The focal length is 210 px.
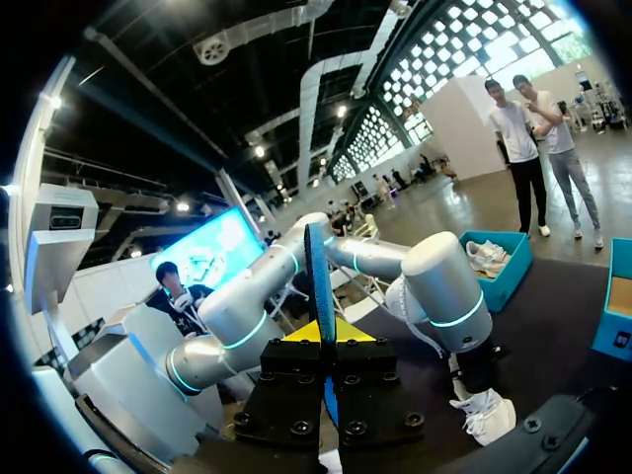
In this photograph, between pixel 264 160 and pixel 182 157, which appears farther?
pixel 264 160

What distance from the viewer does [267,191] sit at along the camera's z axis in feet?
24.981

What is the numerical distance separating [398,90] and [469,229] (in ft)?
19.352

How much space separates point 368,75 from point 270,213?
6.119m

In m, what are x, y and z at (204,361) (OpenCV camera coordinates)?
(-0.254, 0.241, 0.313)

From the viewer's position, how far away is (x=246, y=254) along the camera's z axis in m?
1.838

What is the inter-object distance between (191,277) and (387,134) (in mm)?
7861

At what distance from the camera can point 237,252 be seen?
5.895 ft

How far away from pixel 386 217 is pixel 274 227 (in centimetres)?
396.8

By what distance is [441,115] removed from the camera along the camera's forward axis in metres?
4.490

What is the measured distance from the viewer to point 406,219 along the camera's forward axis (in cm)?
524.6

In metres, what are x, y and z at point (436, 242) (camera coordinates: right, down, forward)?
(0.147, -0.001, 0.260)

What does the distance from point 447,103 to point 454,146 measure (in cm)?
133.8

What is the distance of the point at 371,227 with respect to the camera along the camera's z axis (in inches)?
115.19

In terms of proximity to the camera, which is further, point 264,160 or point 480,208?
point 264,160

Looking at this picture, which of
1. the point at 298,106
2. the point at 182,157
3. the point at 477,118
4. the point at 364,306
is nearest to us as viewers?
the point at 364,306

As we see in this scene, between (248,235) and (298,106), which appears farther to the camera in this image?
(298,106)

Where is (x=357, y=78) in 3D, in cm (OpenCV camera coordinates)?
(89.0, -524.7, 506.6)

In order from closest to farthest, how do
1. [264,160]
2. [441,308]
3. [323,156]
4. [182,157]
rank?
[441,308] < [182,157] < [264,160] < [323,156]

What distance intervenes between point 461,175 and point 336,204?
4.517 m

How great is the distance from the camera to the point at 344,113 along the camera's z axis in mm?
6526

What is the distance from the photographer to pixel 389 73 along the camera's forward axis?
5247mm

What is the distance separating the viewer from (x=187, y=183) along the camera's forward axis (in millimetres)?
5160
